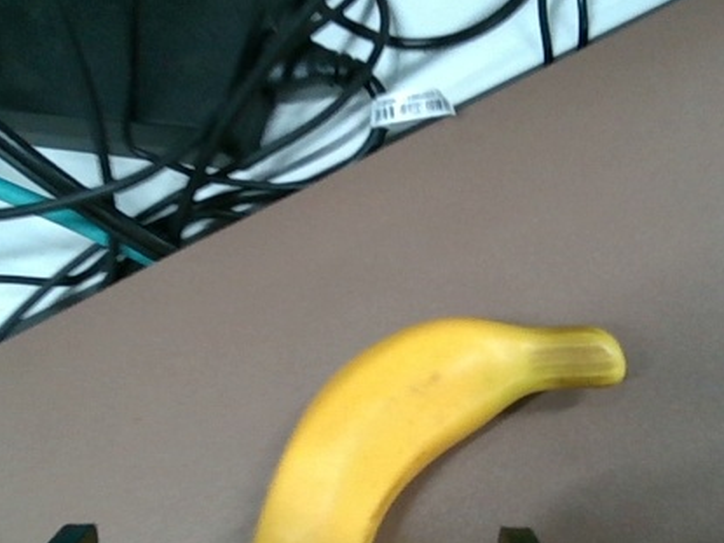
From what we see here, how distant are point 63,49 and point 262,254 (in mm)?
121

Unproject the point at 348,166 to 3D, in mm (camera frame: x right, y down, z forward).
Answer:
(-5, -39, 254)

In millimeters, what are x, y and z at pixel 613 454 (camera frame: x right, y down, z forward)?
(76, 55, 203)

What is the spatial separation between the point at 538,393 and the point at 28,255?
0.218 meters

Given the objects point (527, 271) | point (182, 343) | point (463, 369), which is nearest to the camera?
point (463, 369)

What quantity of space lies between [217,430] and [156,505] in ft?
0.111

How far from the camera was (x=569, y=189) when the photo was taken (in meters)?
0.232

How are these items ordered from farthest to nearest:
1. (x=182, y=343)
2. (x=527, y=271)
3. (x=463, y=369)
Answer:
(x=182, y=343) → (x=527, y=271) → (x=463, y=369)

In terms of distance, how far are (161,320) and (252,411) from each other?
0.168 ft

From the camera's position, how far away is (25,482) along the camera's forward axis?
0.799 feet

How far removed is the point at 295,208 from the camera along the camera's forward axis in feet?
0.829

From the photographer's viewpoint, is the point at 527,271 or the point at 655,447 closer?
the point at 655,447

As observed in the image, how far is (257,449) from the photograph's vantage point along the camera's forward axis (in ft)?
0.749

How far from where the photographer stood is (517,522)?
203mm

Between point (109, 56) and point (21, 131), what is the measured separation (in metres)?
0.058

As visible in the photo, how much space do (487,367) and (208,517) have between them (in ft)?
0.359

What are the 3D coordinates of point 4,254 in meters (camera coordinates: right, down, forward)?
(-0.157, -0.008, 0.291)

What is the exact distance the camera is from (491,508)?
20.6 centimetres

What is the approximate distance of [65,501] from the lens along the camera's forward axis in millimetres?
238

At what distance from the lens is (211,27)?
0.850 ft

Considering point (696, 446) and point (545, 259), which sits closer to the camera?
point (696, 446)

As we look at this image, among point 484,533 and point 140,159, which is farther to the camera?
point 140,159

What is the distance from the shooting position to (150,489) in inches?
9.14
